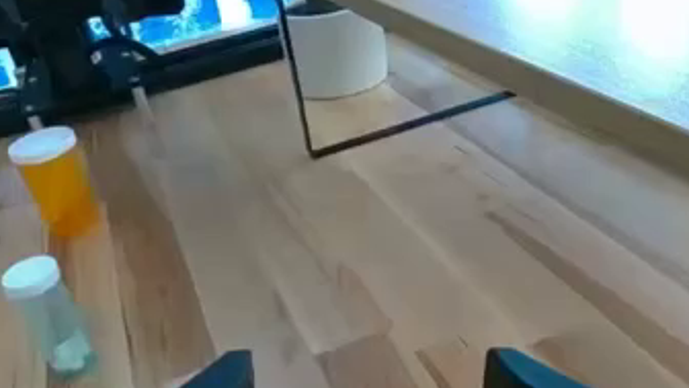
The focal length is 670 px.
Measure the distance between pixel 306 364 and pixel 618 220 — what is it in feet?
0.64

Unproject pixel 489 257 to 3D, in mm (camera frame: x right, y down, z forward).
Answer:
(79, 36, 369)

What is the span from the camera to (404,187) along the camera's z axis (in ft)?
1.48

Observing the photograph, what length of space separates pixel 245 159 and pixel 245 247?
0.436 feet

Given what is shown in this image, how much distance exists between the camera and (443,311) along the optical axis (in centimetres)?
33.5

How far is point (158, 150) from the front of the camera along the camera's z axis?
22.73 inches

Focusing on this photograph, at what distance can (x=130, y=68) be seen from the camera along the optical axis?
2.308 feet

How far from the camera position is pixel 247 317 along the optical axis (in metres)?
0.35

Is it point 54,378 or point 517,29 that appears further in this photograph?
point 54,378

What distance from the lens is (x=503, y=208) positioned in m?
0.41

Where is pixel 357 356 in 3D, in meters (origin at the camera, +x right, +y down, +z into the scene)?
(0.006, 0.078, 0.315)

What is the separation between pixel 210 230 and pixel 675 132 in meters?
0.33

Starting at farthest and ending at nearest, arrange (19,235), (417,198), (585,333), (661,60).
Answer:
(19,235) > (417,198) > (585,333) > (661,60)

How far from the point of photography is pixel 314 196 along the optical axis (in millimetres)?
462

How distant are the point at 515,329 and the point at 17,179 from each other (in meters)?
0.45

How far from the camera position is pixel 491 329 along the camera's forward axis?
1.046ft

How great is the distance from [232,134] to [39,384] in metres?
0.30

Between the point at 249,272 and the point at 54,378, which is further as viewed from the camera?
the point at 249,272

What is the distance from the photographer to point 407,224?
410mm

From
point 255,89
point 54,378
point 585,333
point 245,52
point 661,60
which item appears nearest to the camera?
point 661,60

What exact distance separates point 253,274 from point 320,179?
0.381ft

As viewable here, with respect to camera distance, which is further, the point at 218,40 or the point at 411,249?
the point at 218,40

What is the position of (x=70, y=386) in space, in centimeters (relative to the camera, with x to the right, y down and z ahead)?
(-14.0, 9.8, 32.3)
